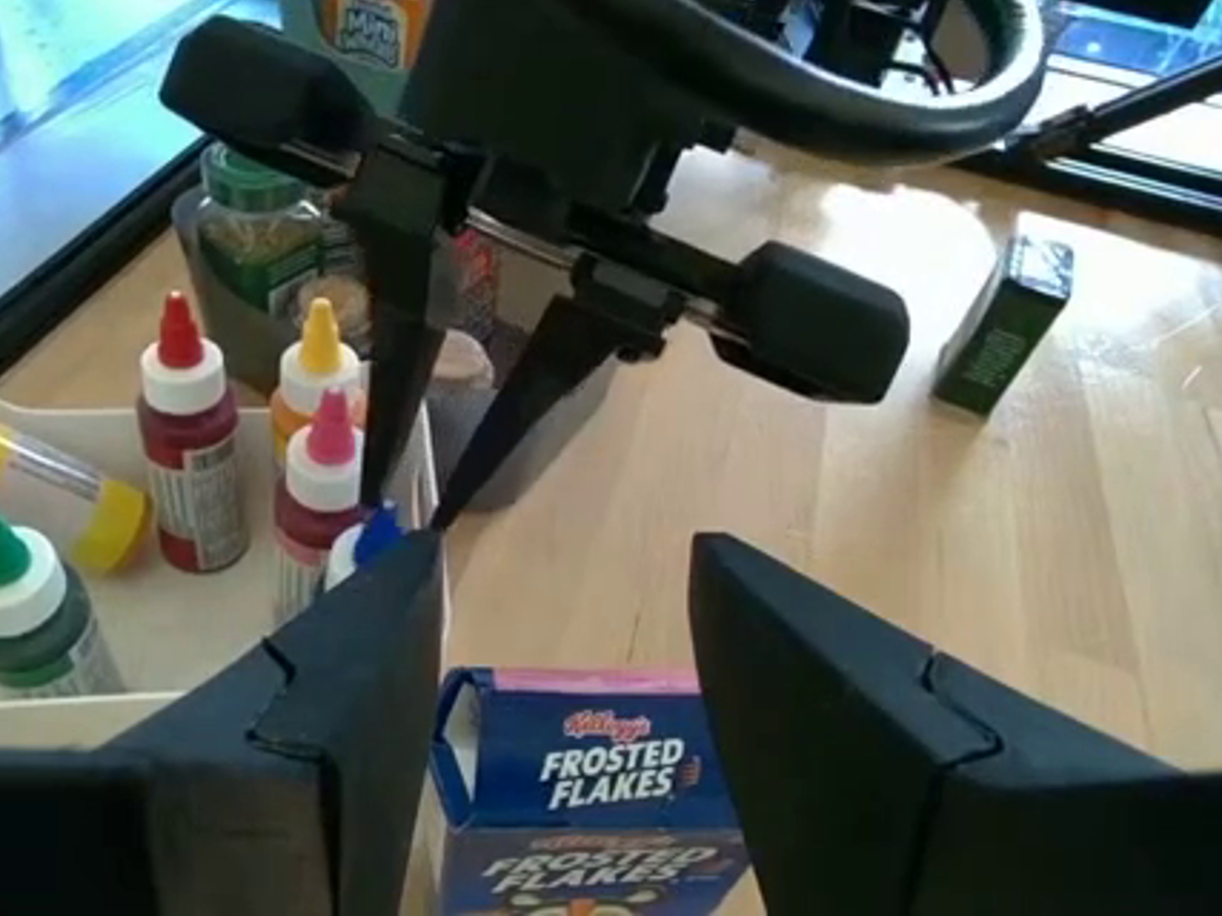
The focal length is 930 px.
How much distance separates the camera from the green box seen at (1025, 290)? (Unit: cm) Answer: 44.6 centimeters
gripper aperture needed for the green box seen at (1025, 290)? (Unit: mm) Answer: 36 millimeters
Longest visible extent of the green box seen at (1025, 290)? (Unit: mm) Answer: 94 millimeters
